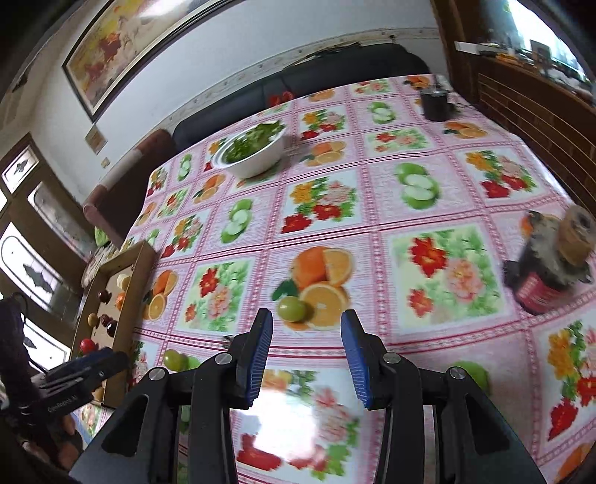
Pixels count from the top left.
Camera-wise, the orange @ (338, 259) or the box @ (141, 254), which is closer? the orange
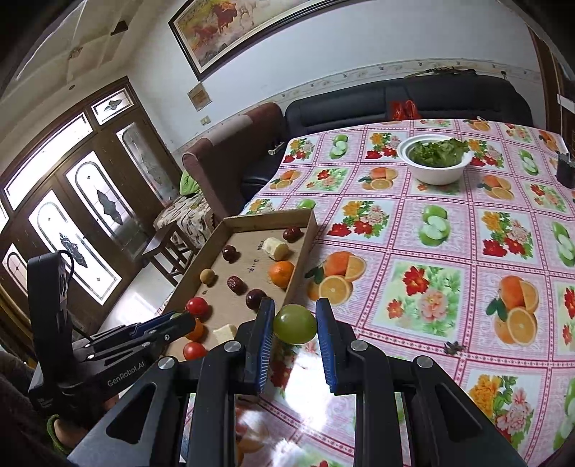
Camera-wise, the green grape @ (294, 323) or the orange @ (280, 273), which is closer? the green grape
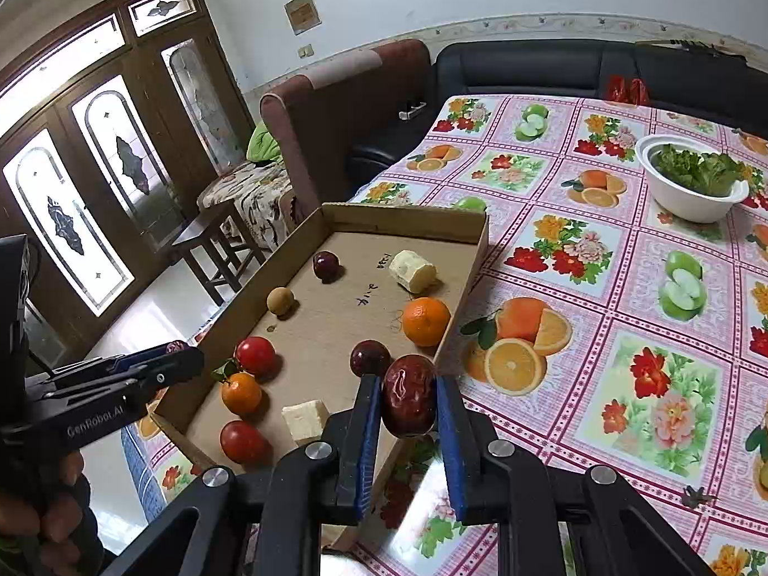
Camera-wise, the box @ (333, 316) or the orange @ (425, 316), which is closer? the orange
